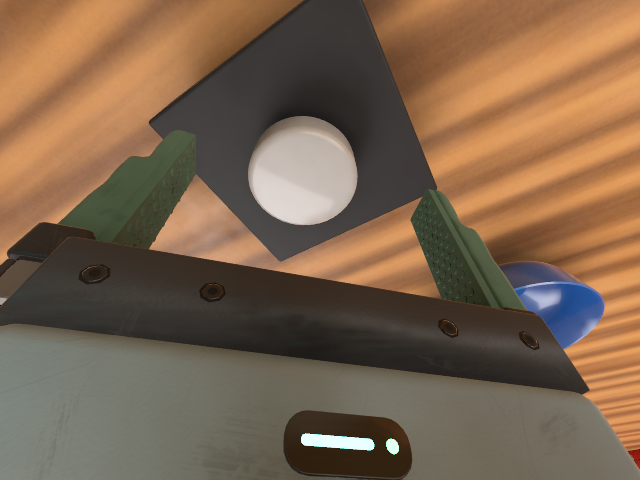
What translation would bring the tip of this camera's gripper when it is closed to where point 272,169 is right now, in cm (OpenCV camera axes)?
(-2.2, -0.8, 1.1)

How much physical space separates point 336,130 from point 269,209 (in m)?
0.057

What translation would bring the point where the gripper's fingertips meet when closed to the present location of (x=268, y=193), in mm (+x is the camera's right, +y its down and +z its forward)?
(-26, 3, 20)

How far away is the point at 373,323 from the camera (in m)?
0.063

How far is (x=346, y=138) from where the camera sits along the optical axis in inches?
7.13

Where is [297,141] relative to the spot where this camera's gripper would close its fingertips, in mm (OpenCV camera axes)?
(-8, -20, 1)

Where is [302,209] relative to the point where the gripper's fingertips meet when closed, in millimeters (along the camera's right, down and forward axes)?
(-7, 11, 27)

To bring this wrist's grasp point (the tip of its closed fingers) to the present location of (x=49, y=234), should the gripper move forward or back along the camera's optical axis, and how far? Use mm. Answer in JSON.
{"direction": "back", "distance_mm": 79}

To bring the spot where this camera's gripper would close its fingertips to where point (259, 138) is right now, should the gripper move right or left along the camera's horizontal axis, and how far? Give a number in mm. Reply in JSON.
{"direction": "left", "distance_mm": 30}

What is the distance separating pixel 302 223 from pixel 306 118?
0.193 feet

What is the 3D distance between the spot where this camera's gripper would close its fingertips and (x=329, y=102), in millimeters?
51

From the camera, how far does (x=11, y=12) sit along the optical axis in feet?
0.620

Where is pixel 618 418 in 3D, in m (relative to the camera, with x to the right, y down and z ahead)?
(0.609, 0.364, 0.626)

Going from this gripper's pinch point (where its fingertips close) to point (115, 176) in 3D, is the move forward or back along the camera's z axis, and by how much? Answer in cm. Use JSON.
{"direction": "back", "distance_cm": 5.2}

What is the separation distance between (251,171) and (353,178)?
0.054 metres

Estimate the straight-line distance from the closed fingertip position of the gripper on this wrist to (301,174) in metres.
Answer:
0.016

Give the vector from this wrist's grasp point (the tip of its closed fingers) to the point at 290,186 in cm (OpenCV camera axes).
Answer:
(-1.3, 0.0, 1.7)

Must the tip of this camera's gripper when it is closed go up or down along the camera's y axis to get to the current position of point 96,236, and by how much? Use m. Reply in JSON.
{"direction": "down", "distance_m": 0.028}

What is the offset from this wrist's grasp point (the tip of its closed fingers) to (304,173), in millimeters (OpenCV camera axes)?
(-5, -6, 12)

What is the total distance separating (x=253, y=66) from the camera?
156 millimetres
